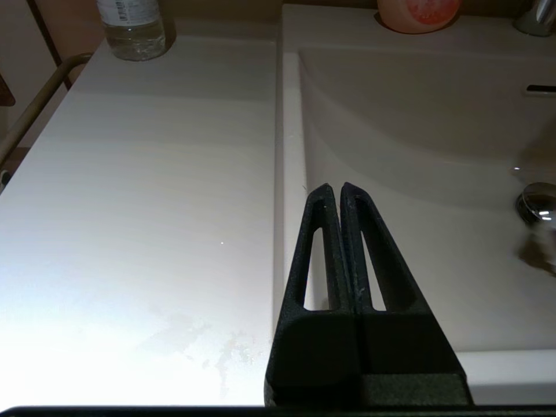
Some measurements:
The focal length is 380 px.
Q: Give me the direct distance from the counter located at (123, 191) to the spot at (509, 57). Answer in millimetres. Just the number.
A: 416
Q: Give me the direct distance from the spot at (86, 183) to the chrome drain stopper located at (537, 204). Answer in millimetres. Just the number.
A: 455
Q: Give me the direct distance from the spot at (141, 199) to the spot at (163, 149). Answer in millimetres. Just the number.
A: 64
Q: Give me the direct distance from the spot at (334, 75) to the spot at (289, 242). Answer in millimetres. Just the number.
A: 253
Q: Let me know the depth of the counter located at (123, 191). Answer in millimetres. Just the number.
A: 328
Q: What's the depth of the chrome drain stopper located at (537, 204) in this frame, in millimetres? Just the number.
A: 392
